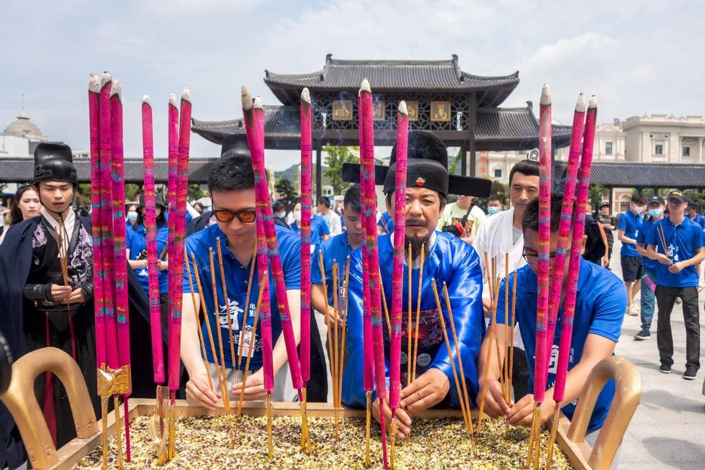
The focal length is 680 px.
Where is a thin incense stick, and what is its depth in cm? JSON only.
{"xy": [335, 349], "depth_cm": 170.4}
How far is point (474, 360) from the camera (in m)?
1.800
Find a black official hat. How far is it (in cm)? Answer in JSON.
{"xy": [424, 170], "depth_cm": 181.4}
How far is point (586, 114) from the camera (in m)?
1.337
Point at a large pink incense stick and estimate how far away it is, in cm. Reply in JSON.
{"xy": [542, 251], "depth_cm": 139.3}
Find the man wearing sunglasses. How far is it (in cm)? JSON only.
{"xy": [236, 278], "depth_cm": 213.0}
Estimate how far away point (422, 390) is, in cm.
160.9
